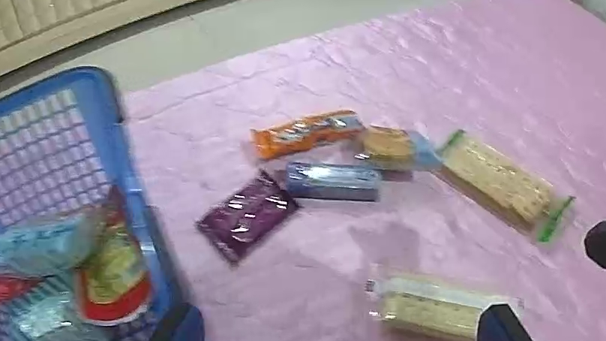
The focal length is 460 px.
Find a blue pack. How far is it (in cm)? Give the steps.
Location: (333, 183)
Opposite edges: (283, 180), (381, 184)
Size in pixels = √((381 − 283)² + (184 − 180)²) = 98 px
Physical size ≈ 8.2 cm
Depth = focal length × physical size ÷ size in pixels = 460 × 8.2 ÷ 98 = 38.5 cm
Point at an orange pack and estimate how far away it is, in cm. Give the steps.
Location: (305, 133)
Opposite edges: (253, 147), (360, 120)
Size in pixels = √((360 − 253)² + (147 − 120)²) = 110 px
Physical size ≈ 10.5 cm
Depth = focal length × physical size ÷ size in pixels = 460 × 10.5 ÷ 110 = 43.9 cm
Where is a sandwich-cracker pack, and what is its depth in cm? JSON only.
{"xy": [391, 146], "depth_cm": 39.6}
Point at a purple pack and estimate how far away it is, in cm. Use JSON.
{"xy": [247, 217], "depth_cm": 37.4}
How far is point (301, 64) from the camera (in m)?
0.53
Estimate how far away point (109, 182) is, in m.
0.37
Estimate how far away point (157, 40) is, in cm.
141.8
